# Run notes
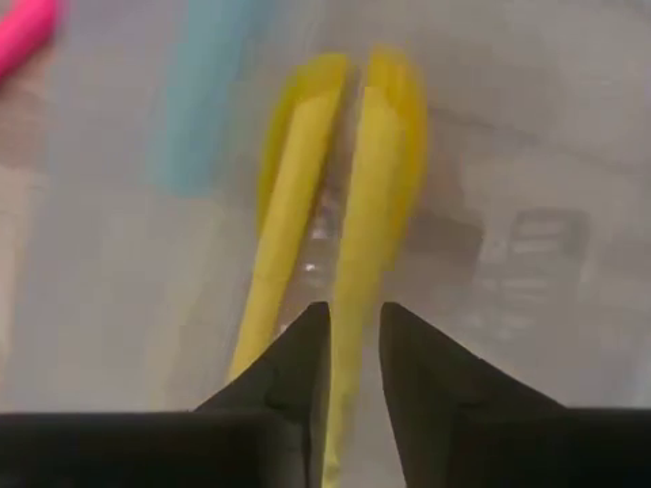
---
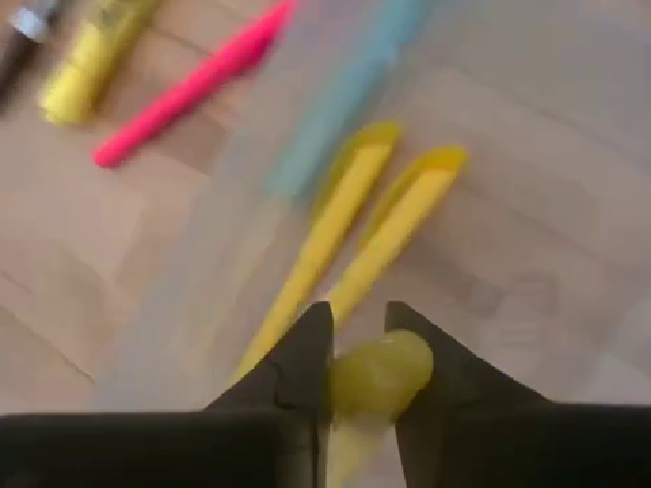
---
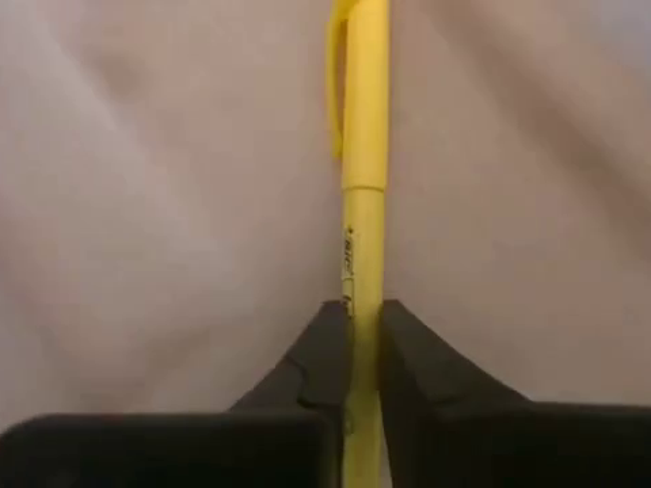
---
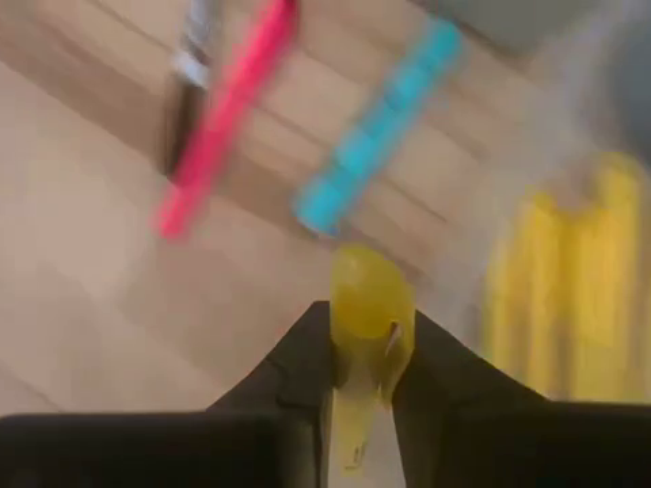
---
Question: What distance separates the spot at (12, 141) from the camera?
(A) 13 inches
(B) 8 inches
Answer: B

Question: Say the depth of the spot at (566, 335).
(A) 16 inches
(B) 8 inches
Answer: B

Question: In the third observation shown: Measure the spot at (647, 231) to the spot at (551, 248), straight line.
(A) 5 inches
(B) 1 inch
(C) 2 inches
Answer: B

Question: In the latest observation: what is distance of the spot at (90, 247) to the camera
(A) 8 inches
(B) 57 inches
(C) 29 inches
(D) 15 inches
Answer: A

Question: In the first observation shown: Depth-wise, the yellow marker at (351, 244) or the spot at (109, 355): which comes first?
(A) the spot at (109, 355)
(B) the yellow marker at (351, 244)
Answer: B

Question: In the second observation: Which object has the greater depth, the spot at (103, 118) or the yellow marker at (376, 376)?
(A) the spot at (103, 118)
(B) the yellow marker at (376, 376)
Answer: A

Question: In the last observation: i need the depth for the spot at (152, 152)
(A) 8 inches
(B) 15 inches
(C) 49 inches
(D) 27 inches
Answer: A

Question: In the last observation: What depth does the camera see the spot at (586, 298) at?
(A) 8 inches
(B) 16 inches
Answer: A

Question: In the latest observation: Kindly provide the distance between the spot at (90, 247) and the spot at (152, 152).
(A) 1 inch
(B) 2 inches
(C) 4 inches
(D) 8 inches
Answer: B

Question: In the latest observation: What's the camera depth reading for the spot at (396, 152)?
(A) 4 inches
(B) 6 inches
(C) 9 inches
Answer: C

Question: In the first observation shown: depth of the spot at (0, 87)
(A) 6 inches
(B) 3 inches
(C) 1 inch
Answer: A

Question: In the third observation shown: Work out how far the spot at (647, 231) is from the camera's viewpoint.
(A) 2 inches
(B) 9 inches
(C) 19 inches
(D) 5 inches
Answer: D

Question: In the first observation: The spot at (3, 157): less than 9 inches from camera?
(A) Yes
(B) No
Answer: A

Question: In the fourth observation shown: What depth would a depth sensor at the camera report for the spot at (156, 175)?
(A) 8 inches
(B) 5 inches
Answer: A

